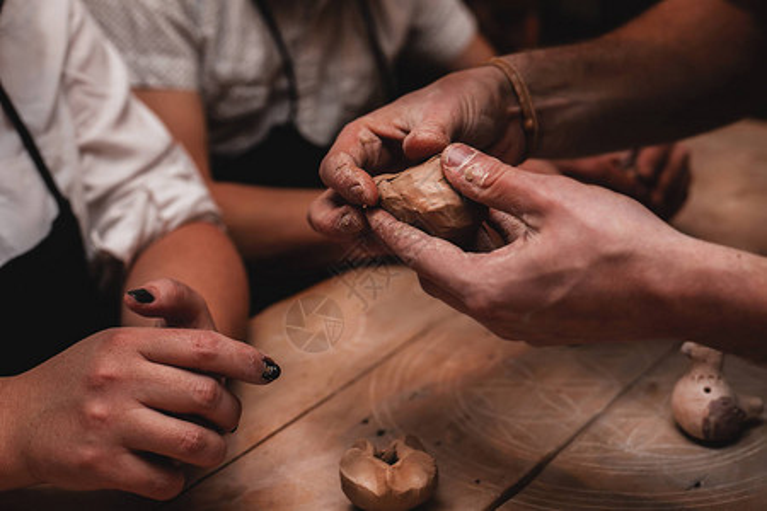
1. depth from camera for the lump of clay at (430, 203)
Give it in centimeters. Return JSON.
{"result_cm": 58.5}
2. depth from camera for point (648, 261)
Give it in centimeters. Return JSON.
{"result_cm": 53.1}
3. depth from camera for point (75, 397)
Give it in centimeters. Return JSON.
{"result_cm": 55.6}
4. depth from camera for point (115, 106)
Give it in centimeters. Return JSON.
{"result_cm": 73.6}
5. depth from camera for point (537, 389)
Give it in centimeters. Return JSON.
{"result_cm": 67.9}
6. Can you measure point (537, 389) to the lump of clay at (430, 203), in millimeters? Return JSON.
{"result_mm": 159}
